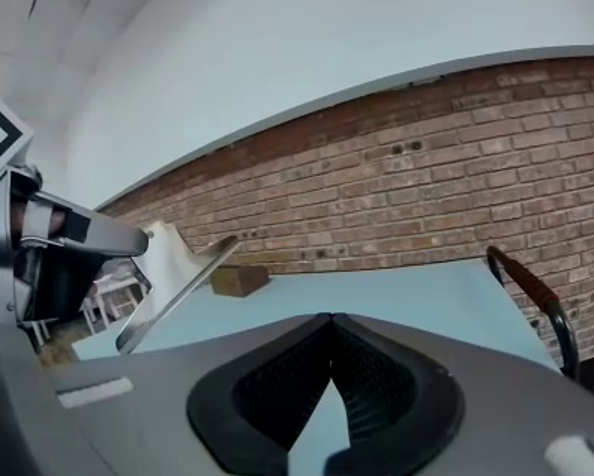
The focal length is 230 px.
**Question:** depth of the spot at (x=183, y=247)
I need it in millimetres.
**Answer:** 217 millimetres or so.

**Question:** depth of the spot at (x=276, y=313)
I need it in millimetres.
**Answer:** 675 millimetres or so.

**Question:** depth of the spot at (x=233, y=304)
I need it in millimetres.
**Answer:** 805 millimetres or so.

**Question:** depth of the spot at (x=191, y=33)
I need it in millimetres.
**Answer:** 924 millimetres or so.

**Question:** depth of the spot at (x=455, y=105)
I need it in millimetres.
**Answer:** 569 millimetres or so.

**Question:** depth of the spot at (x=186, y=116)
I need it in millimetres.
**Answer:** 1011 millimetres or so.

